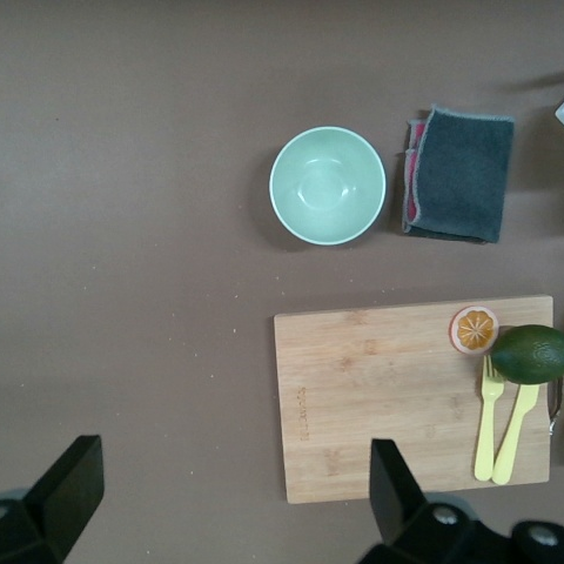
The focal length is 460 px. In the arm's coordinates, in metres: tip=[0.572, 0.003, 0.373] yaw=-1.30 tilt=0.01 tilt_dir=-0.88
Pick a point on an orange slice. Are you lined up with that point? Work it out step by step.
Orange slice: at (475, 323)
Where the gripper would land: (256, 298)
Gap right in the picture ≈ 0.256 m
Gap up in the picture ≈ -0.033 m
Picture right, in the arm's axes = (cos(yaw), sin(yaw)) = (cos(-1.30), sin(-1.30)) = (0.267, -0.964)
Picture up, in the arm's axes = (-sin(yaw), cos(yaw)) = (0.964, 0.267)
Move = gap right × picture right + gap up × picture up = 0.256 × (0.267, -0.964) + (-0.033) × (0.964, 0.267) = (0.037, -0.256) m
Target = tip + move = (0.572, 0.003) + (0.037, -0.256) = (0.609, -0.253) m
Distance to move = √(0.037² + (-0.256)²) = 0.259 m
Lined up (within 0.02 m)? 0.259 ≥ 0.02, so no
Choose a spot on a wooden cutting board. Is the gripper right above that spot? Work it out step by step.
Wooden cutting board: at (366, 375)
Where the gripper would land: (256, 298)
Gap right in the picture ≈ 0.129 m
Gap up in the picture ≈ -0.094 m
Picture right, in the arm's axes = (cos(yaw), sin(yaw)) = (cos(-1.30), sin(-1.30)) = (0.267, -0.964)
Picture up, in the arm's axes = (-sin(yaw), cos(yaw)) = (0.964, 0.267)
Move = gap right × picture right + gap up × picture up = 0.129 × (0.267, -0.964) + (-0.094) × (0.964, 0.267) = (-0.056, -0.149) m
Target = tip + move = (0.572, 0.003) + (-0.056, -0.149) = (0.516, -0.146) m
Distance to move = √((-0.056)² + (-0.149)²) = 0.159 m
Lined up (within 0.02 m)? 0.159 ≥ 0.02, so no
